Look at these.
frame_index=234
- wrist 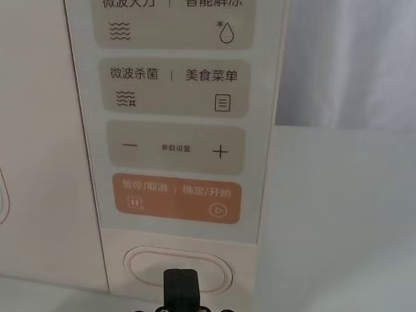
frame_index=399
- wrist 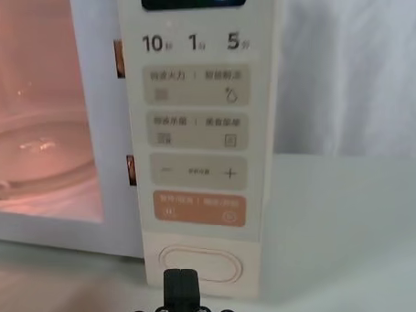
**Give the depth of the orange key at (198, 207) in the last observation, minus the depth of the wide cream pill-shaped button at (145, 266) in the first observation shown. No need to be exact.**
36 mm

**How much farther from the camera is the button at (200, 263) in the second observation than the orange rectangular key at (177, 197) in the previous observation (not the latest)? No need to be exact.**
83 mm

